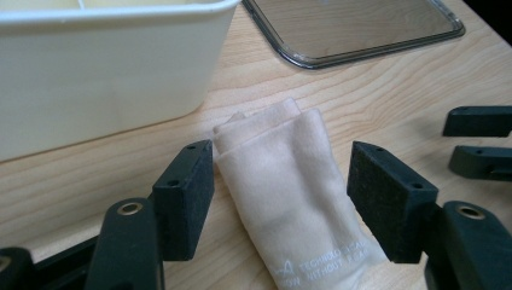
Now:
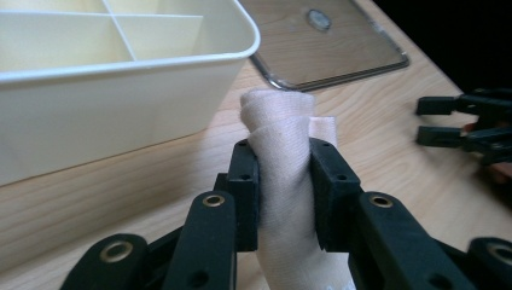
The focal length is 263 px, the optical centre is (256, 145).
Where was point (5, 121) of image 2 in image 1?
out of view
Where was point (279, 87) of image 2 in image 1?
[295, 62]
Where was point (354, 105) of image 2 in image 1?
[388, 84]
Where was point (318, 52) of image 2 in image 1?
[346, 20]
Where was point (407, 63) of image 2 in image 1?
[461, 32]
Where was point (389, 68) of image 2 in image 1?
[436, 38]
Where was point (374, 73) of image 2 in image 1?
[417, 44]
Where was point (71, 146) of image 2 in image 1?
[7, 132]
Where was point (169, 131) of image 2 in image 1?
[144, 113]
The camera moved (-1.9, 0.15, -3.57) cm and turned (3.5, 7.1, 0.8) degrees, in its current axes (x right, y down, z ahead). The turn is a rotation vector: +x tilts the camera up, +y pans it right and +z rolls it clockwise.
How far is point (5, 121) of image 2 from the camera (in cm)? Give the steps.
In image 1: out of view, so can't triangulate
Depth by eye ≈ 8.8 cm
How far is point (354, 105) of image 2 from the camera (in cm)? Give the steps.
In image 1: (388, 84)
Lens distortion: small
Without the rotation = (388, 84) rotated by (-3.5, -7.1, -0.8) degrees = (347, 102)
Parallax in x = 347 - 354 = -7 px, too small to triangulate
Depth by eye ≈ 28.8 cm
